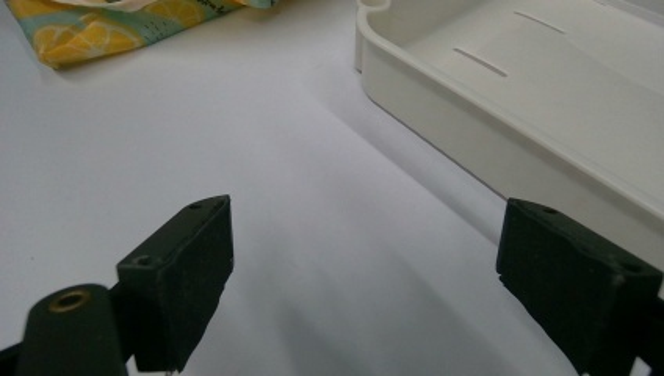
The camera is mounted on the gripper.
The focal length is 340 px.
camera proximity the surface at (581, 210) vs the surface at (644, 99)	The surface at (581, 210)
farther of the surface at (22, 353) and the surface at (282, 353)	The surface at (282, 353)
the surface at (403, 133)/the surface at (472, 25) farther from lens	The surface at (472, 25)
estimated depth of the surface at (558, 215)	8.0 cm
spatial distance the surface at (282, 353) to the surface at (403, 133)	10.8 cm
